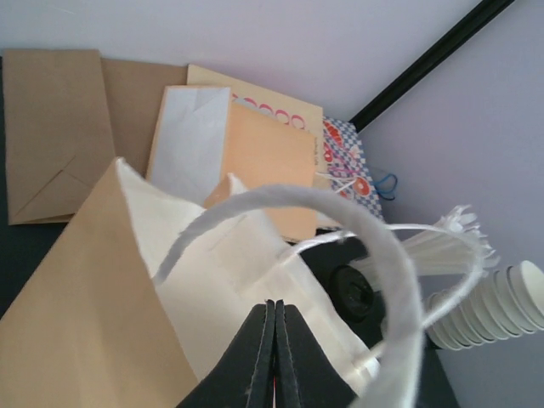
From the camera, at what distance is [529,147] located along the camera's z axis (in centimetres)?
56.3

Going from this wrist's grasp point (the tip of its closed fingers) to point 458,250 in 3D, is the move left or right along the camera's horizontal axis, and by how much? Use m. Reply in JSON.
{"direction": "right", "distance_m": 0.242}

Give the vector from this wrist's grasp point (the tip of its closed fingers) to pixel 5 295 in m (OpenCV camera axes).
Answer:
(-0.267, 0.056, 0.232)

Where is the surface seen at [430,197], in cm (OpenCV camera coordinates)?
(33.3, -1.8, 70.4)

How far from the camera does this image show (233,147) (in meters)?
0.508

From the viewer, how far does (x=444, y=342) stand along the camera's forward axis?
0.492 m

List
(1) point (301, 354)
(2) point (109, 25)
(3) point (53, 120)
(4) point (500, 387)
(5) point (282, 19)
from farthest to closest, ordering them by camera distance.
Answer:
1. (4) point (500, 387)
2. (5) point (282, 19)
3. (2) point (109, 25)
4. (3) point (53, 120)
5. (1) point (301, 354)

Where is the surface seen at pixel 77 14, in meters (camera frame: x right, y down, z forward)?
(-0.257, -0.252, 0.431)

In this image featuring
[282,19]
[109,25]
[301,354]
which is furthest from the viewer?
[282,19]

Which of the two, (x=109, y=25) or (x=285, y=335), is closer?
(x=285, y=335)

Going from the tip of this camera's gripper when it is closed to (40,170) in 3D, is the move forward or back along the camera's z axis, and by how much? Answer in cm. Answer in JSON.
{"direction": "forward", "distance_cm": 28.7}

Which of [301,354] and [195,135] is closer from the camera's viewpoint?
[301,354]

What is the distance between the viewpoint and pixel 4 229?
35.1cm

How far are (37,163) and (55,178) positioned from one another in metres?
0.028

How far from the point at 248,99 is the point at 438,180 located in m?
0.423

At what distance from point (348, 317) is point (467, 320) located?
166 millimetres

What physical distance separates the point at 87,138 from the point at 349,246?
46.8 centimetres

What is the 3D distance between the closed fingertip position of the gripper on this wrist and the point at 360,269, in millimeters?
484

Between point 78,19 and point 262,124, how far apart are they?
0.291m

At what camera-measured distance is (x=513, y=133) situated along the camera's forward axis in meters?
0.581

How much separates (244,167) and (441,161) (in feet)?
1.419

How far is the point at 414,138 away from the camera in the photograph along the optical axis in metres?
0.737

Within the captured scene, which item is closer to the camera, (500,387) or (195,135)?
(195,135)

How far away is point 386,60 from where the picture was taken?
68.0 centimetres

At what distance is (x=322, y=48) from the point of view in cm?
60.4

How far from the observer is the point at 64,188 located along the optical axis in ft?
1.252

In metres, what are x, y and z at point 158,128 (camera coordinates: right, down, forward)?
(-0.167, -0.112, 0.482)
